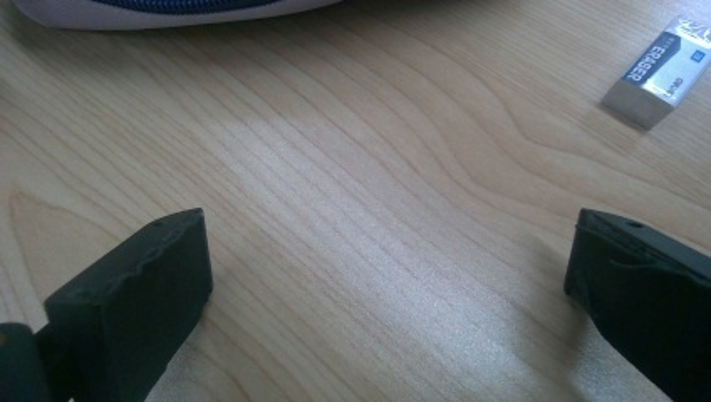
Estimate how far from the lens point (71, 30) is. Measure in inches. About 5.6 in from the camera.
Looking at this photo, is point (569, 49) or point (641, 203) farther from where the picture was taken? That would be point (569, 49).
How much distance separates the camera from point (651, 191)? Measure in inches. Approximately 4.3 in.
